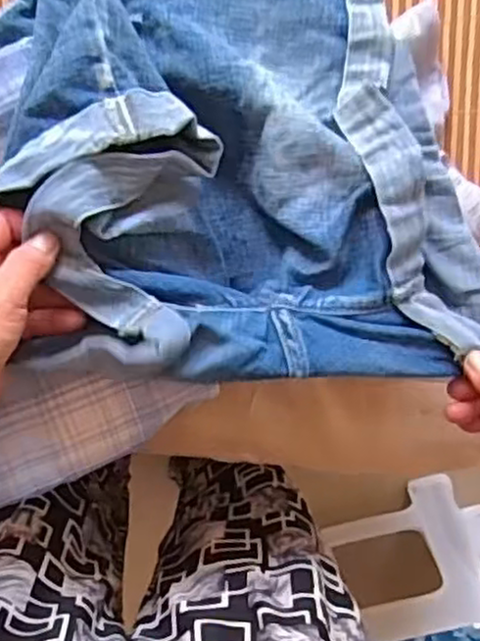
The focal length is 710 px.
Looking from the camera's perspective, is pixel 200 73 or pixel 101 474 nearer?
pixel 200 73

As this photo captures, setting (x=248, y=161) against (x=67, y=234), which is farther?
(x=248, y=161)

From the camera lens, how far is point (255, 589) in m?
0.469

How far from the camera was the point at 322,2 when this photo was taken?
458 millimetres

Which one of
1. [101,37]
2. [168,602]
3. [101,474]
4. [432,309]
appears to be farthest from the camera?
[101,474]

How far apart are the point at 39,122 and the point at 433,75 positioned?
0.860 ft

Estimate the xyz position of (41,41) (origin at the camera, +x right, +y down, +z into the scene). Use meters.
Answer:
(-0.108, -0.150, 0.400)

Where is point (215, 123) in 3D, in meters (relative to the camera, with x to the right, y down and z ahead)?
(-0.016, -0.120, 0.454)

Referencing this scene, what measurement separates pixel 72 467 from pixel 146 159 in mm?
193

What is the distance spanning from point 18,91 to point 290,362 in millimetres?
210

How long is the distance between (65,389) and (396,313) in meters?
0.206

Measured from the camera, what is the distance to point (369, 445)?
57.3cm

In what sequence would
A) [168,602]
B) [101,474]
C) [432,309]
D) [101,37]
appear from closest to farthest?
[101,37] < [432,309] < [168,602] < [101,474]

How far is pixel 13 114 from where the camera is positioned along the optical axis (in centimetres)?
39.2

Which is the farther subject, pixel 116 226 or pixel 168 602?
pixel 168 602

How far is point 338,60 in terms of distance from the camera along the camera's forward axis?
458 mm

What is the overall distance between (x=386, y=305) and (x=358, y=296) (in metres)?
0.018

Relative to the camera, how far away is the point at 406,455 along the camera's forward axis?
1.915ft

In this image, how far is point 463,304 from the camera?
0.451 metres

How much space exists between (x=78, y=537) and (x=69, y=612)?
0.123 m

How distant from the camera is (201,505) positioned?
0.664m

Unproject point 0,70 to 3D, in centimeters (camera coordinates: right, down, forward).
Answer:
(-13.0, -13.5, 39.7)

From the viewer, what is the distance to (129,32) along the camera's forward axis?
408 mm
